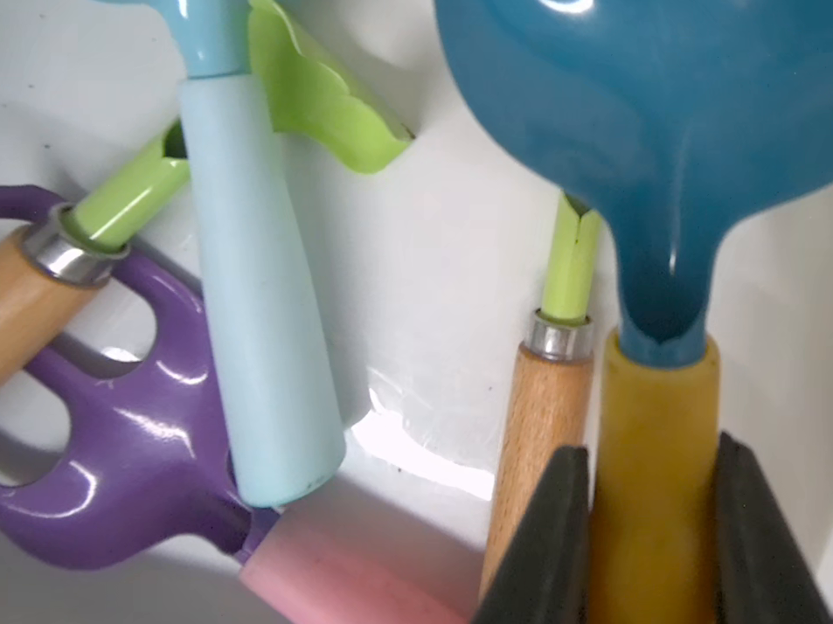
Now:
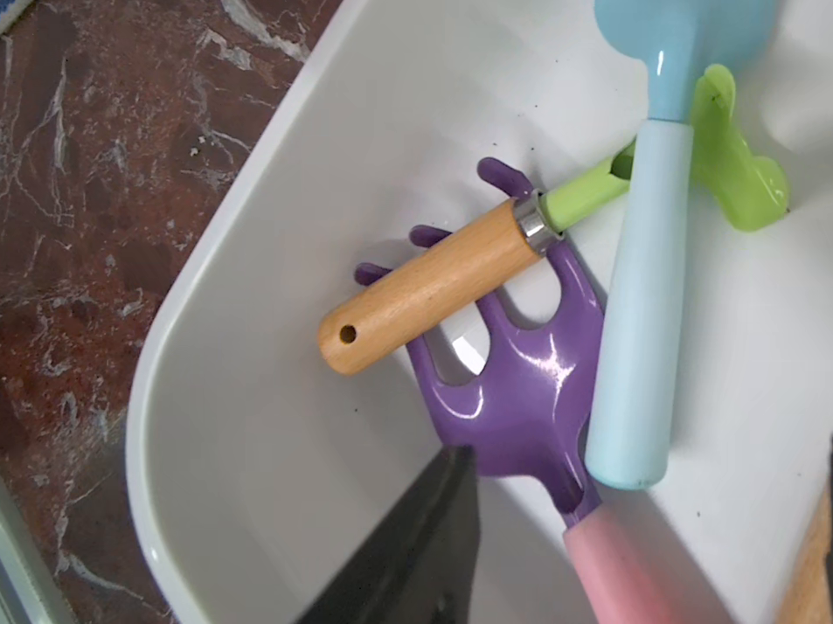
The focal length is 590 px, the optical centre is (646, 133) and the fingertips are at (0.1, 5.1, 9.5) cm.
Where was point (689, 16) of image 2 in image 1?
out of view
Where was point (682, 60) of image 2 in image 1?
out of view
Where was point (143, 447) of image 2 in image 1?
out of view
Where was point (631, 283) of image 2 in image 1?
[230, 283]
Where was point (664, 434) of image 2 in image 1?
[331, 419]
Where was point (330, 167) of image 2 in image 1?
out of view
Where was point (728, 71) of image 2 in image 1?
out of view
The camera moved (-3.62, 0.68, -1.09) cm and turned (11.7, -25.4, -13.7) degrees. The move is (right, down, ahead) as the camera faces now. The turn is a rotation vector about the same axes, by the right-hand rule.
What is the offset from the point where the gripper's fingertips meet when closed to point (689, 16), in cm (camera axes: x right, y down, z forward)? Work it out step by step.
Same point in image 1: out of view, so can't triangulate
Depth by eye ≈ 17.5 cm
Right of the camera ≈ 1.3 cm
Down from the camera ≈ -3.2 cm
From the fingertips = (right, down, depth) − fingertips = (1.3, -3.2, 17.5) − (0.1, 5.1, 9.5) = (1.2, -8.3, 8.0) cm
Would the fingertips close on that exact spot? no
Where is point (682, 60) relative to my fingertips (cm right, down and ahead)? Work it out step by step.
Same point in image 1: out of view, so can't triangulate
Depth by eye ≈ 17.6 cm
Right of the camera ≈ 1.1 cm
Down from the camera ≈ -2.0 cm
From the fingertips = (right, down, depth) − fingertips = (1.1, -2.0, 17.6) − (0.1, 5.1, 9.5) = (1.0, -7.1, 8.1) cm
Would the fingertips close on that exact spot? no
